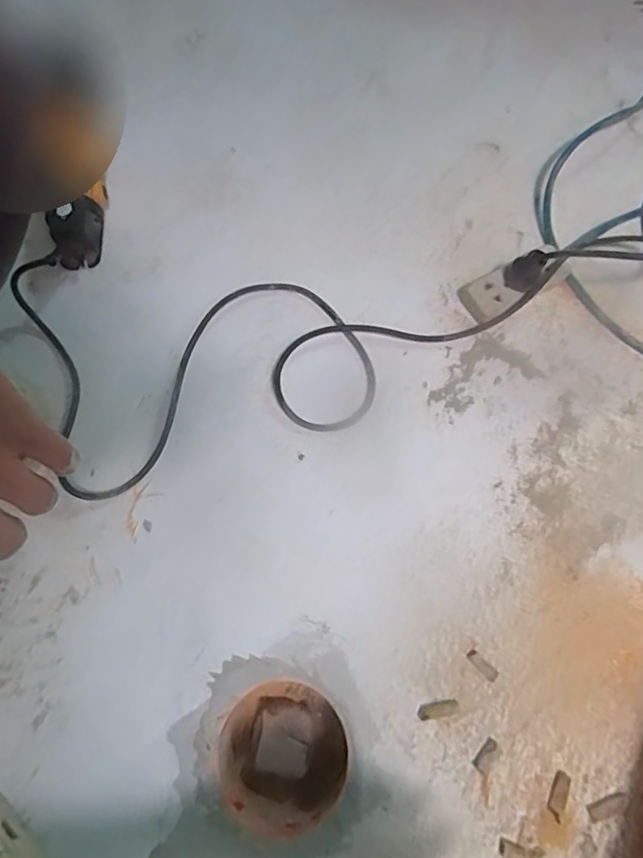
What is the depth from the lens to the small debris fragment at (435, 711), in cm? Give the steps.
Opposite edges: (416, 713), (458, 707)
Actual span across the line of sight: about 3.4 cm
Apparent span = sqrt((458 - 416)^2 + (713 - 707)^2) = 42 px
Focal length: about 550 px
Distance from the camera = focal length * actual span / apparent span = 550 * 3.4 / 42 = 44.5 cm
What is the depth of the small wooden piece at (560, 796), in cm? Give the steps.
Opposite edges: (564, 772), (554, 818)
Actual span across the line of sight: about 3.5 cm
Apparent span = sqrt((564 - 554)^2 + (818 - 772)^2) = 47 px
Distance from the camera = focal length * actual span / apparent span = 550 * 3.5 / 47 = 41.0 cm
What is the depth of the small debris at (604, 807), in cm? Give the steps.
Opposite edges: (588, 816), (627, 797)
Actual span across the line of sight: about 3.2 cm
Apparent span = sqrt((627 - 588)^2 + (816 - 797)^2) = 43 px
Distance from the camera = focal length * actual span / apparent span = 550 * 3.2 / 43 = 40.9 cm
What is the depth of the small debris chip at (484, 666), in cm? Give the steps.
Opposite edges: (467, 652), (496, 679)
Actual span across the line of sight: about 3.2 cm
Apparent span = sqrt((496 - 467)^2 + (679 - 652)^2) = 40 px
Distance from the camera = focal length * actual span / apparent span = 550 * 3.2 / 40 = 44.0 cm
